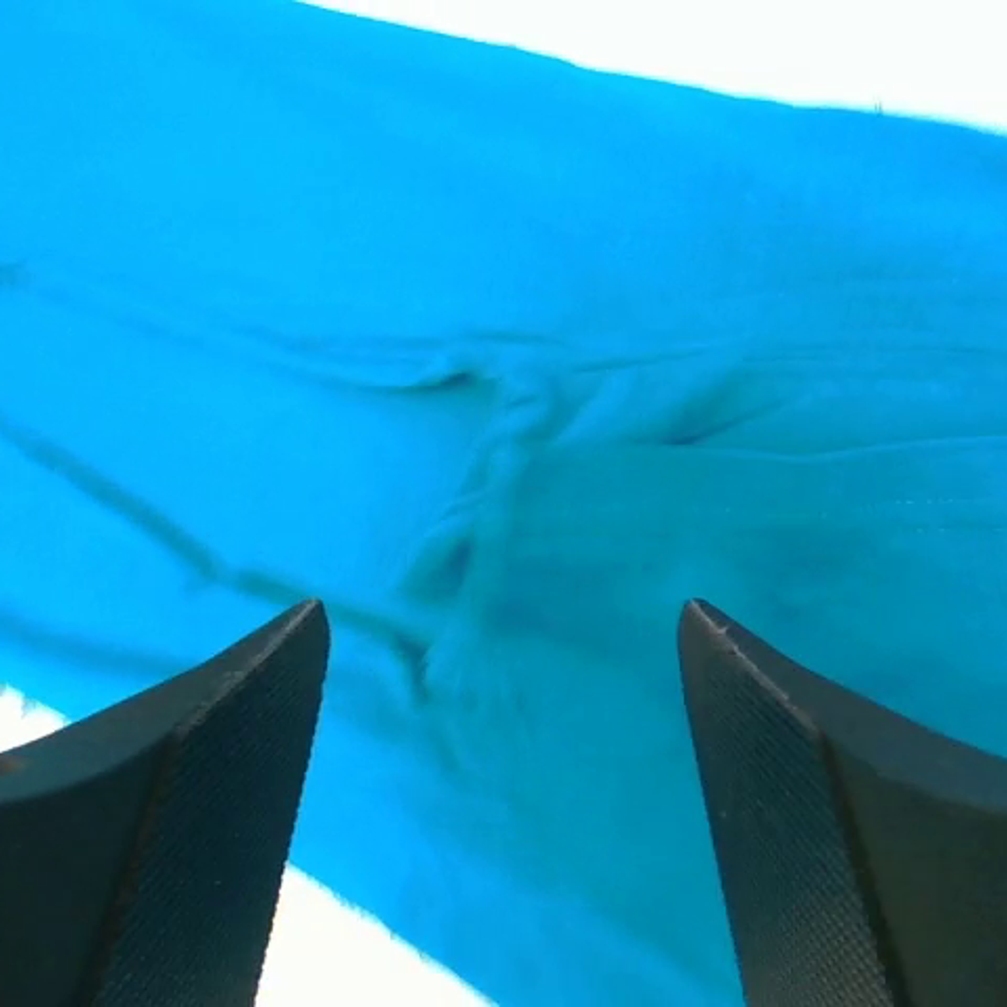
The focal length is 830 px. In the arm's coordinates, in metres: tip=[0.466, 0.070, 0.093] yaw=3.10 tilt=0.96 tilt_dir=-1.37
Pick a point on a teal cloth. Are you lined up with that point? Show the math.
Teal cloth: at (248, 305)
Spot straight below the gripper: (589, 597)
Gap right in the picture ~ -0.106 m
Gap up in the picture ~ 0.086 m
Picture right, in the arm's axes = (cos(yaw), sin(yaw)) = (cos(3.10), sin(3.10)) = (-0.999, 0.042)
Picture up, in the arm's axes = (-sin(yaw), cos(yaw)) = (-0.042, -0.999)
Move = gap right * picture right + gap up * picture up = -0.106 * (-0.999, 0.042) + 0.086 * (-0.042, -0.999) = (0.102, -0.090) m
New position = tip + move = (0.466, 0.070) + (0.102, -0.090) = (0.568, -0.020) m
Distance to move = sqrt(0.102**2 + (-0.090)**2) = 0.136 m
Lined up (within 0.02 m)? 0.136 >= 0.02, so no
